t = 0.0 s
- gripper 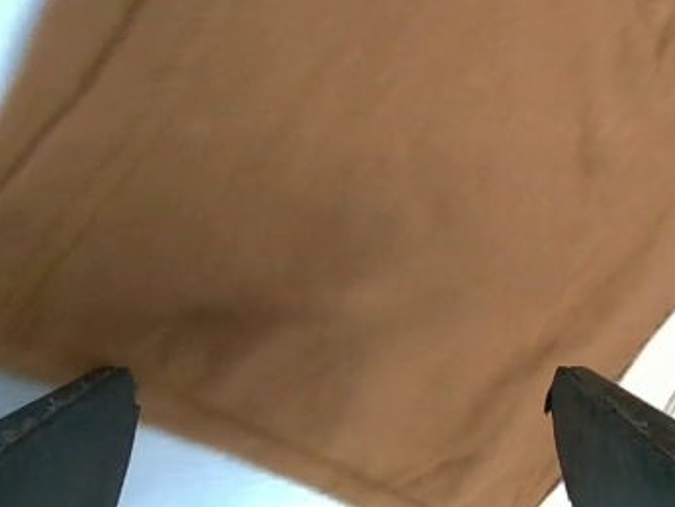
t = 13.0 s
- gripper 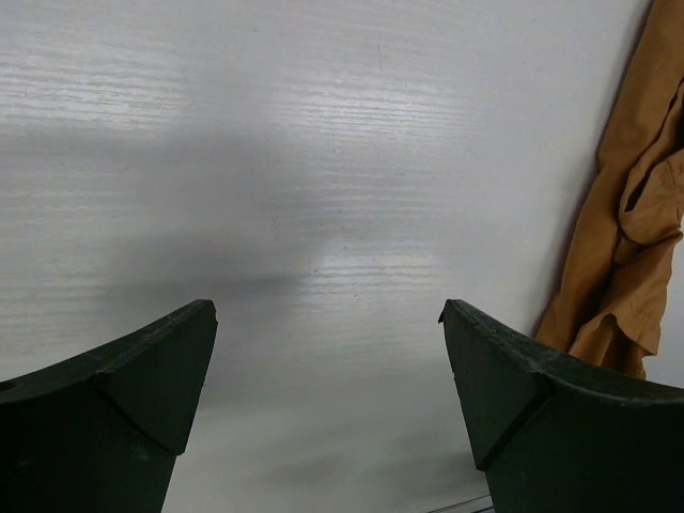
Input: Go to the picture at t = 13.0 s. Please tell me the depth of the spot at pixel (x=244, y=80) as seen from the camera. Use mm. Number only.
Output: 165
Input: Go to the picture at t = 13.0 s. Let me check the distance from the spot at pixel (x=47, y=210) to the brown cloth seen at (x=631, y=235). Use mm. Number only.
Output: 282
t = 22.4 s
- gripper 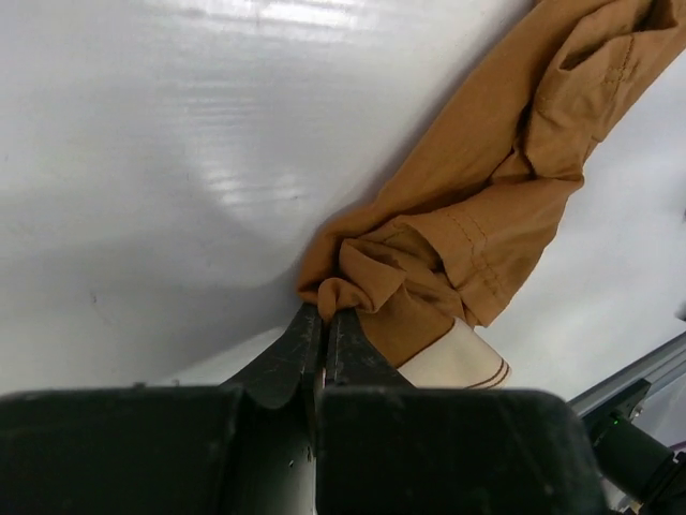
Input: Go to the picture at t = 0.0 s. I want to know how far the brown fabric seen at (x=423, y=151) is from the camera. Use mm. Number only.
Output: 169
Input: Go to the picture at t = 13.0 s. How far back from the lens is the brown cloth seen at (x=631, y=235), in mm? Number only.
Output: 233
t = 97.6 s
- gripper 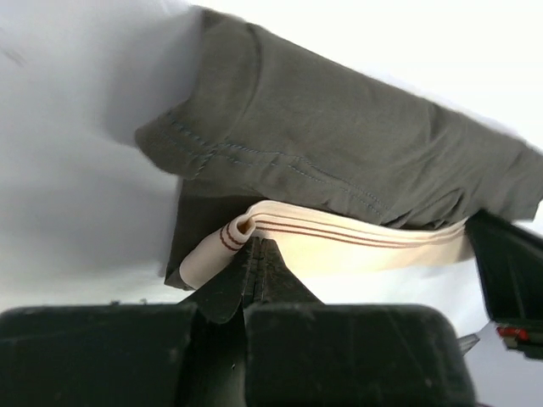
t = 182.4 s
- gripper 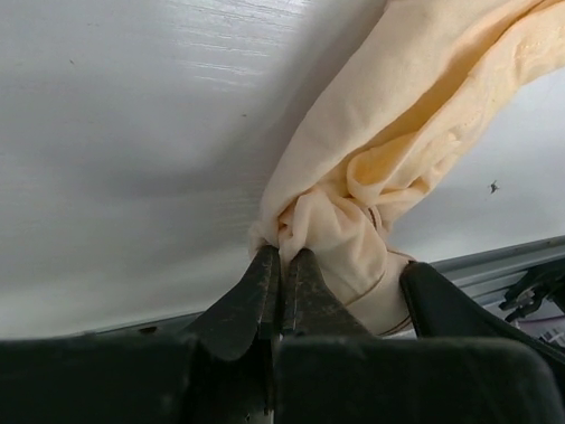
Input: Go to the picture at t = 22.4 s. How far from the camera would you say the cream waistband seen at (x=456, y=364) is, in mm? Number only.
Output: 155
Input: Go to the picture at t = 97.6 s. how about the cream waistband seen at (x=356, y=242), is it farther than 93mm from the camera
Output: Yes
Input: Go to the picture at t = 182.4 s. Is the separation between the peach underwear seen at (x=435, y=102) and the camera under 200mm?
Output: Yes
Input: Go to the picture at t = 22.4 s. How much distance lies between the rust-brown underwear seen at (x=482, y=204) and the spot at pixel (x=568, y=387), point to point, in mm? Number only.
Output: 272
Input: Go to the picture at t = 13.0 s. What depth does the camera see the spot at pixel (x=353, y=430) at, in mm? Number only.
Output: 229
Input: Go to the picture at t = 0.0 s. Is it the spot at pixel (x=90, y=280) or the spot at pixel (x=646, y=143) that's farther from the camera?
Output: spot at pixel (x=646, y=143)
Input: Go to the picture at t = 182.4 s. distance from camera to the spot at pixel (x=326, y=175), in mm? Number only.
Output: 141
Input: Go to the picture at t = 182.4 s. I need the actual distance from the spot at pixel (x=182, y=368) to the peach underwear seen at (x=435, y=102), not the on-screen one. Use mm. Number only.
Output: 127
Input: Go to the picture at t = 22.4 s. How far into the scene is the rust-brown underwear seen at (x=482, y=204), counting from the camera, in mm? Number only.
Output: 153
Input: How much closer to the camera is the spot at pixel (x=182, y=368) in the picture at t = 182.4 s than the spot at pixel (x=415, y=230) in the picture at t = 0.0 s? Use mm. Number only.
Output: 140
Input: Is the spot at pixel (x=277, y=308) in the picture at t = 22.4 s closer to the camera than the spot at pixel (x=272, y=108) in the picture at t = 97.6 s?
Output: No
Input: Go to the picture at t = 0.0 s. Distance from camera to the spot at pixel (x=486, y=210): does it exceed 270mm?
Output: No
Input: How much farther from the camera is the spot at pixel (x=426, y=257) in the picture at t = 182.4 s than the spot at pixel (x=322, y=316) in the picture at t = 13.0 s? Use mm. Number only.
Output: 80
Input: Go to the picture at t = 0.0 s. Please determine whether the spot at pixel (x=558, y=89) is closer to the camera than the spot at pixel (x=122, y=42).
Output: No
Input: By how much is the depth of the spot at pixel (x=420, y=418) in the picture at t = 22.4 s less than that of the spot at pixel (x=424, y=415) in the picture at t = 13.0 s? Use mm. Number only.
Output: 212
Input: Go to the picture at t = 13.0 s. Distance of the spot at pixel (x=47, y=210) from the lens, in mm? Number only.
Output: 153
